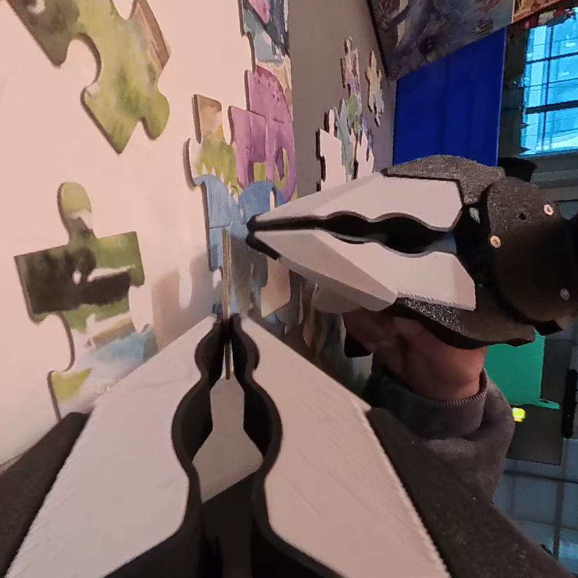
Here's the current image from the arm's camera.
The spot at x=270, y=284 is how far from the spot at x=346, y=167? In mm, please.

166 millimeters

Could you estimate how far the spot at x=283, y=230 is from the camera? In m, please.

0.195 meters

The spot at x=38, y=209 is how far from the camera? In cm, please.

11.5 centimeters

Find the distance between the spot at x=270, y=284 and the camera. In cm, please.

25.1 centimeters

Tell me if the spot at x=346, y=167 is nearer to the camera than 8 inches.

No

